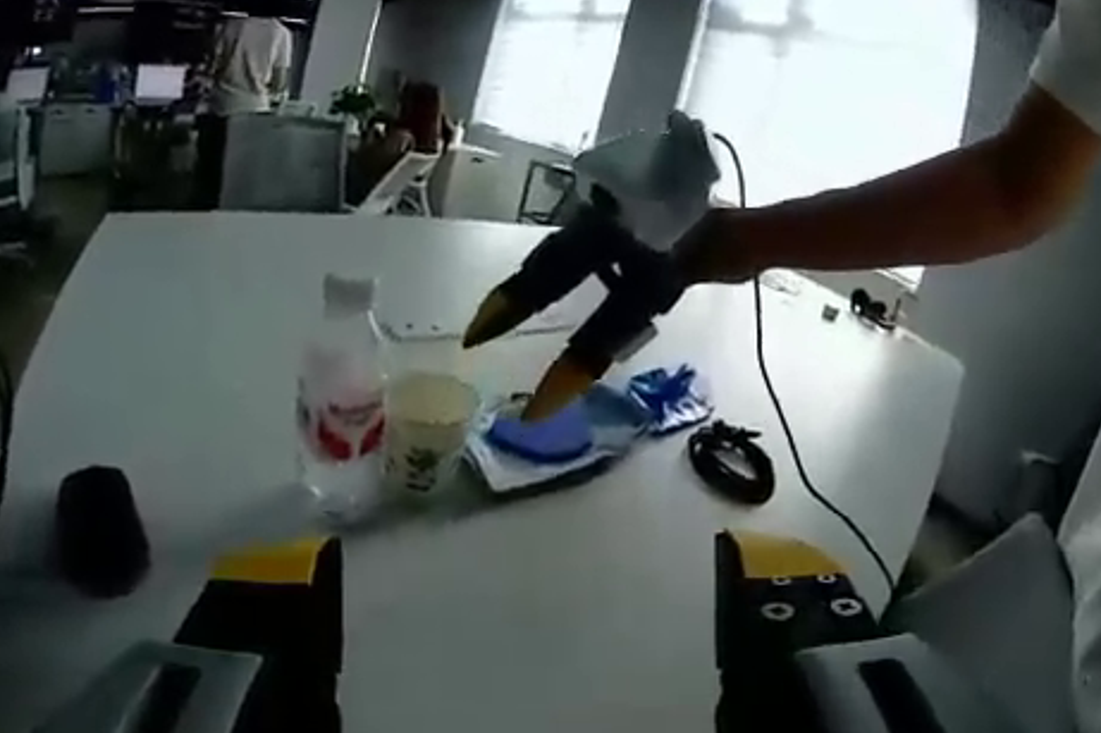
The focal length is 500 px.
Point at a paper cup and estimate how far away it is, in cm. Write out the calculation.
Position in the image: (433, 407)
Edge pixels: (428, 496), (434, 374)
Size in pixels = sqrt((434 - 428)^2 + (496 - 374)^2) = 122 px
Physical size ≈ 9.3 cm
Distance = focal length * physical size / size in pixels = 500 * 9.3 / 122 = 38.1 cm
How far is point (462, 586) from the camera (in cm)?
29.7
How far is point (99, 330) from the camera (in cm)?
41.7
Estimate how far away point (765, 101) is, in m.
2.480
